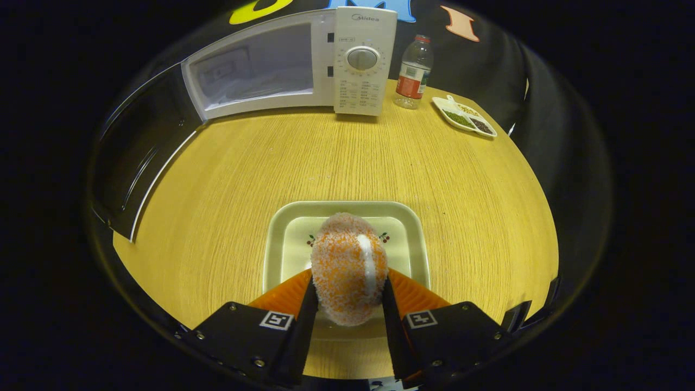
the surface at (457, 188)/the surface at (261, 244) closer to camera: The surface at (261, 244).
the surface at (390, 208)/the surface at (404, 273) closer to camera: The surface at (404, 273).
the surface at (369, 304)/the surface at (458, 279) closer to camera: The surface at (369, 304).
